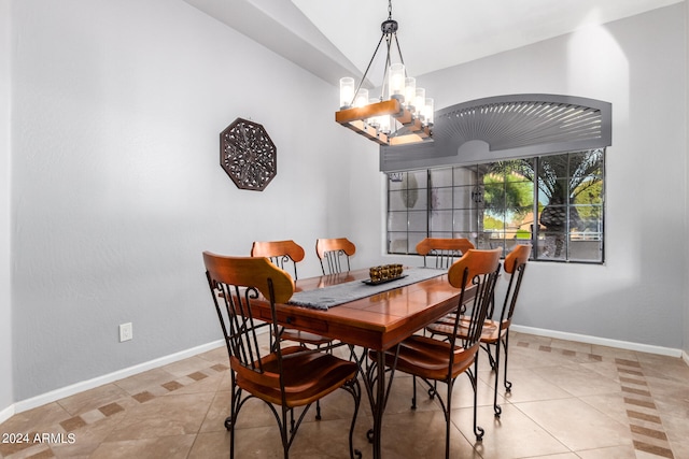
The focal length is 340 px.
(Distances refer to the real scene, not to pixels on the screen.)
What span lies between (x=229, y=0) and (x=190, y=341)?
2859 millimetres

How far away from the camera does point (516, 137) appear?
141 inches

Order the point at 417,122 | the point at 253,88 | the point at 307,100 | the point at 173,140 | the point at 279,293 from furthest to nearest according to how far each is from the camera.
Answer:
1. the point at 307,100
2. the point at 253,88
3. the point at 173,140
4. the point at 417,122
5. the point at 279,293

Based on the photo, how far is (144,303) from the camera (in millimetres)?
2607

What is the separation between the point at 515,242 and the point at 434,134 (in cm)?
155

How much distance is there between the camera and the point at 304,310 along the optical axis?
1.46 meters

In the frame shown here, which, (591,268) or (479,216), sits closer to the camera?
(591,268)

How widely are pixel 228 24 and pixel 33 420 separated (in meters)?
3.29

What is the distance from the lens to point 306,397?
4.29ft

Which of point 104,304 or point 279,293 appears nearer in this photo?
point 279,293

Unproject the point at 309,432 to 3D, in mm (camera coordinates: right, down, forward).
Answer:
(-184, 1069, 1794)

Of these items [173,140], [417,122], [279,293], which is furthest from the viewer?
[173,140]

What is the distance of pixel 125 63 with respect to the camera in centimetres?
247

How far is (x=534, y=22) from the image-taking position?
3217 millimetres

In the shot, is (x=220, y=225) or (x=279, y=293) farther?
(x=220, y=225)

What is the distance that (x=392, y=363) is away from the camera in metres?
1.60

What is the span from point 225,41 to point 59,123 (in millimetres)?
1623

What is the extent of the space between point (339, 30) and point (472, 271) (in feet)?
10.6

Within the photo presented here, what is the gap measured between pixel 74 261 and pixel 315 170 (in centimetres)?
258

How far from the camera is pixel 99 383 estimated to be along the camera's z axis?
2.34 m

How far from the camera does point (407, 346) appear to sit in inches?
72.2

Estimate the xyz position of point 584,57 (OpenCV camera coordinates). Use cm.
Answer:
(226, -162, 322)

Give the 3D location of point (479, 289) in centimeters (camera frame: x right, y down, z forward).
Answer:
(66, 30, 167)
